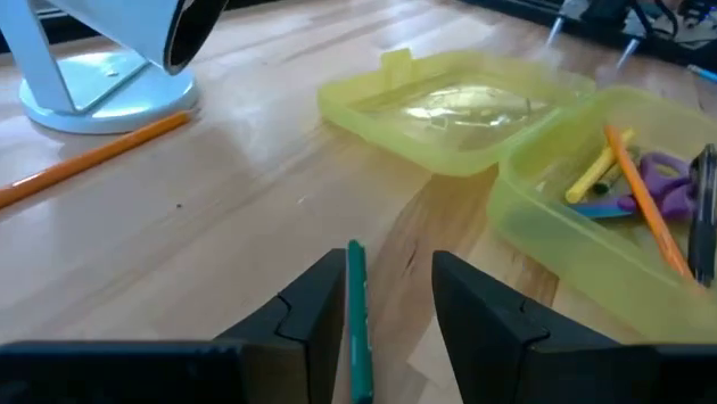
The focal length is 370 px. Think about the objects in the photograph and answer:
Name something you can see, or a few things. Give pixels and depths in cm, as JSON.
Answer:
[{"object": "green pencil", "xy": [357, 328], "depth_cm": 14.7}]

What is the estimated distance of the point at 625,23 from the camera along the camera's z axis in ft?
1.777

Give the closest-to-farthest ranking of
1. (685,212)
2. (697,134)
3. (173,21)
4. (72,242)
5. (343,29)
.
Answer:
1. (72,242)
2. (173,21)
3. (685,212)
4. (697,134)
5. (343,29)

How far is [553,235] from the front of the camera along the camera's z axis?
0.174 m

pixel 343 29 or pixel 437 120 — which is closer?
pixel 437 120

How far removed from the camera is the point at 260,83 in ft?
0.989

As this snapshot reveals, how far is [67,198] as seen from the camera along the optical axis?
181 mm

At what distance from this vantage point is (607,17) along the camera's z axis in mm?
541

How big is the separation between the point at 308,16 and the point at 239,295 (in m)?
0.399

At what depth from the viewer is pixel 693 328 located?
0.146 m

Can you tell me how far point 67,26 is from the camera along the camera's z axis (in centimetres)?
30.9

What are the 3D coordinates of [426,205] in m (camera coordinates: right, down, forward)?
(0.039, 0.002, 0.213)

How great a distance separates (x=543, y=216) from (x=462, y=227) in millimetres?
43

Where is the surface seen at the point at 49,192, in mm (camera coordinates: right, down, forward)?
(-154, -4, 183)

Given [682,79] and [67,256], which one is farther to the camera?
[682,79]

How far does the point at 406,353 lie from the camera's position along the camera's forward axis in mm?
144

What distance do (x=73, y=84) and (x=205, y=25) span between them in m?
0.090

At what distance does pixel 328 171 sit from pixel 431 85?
0.562 ft
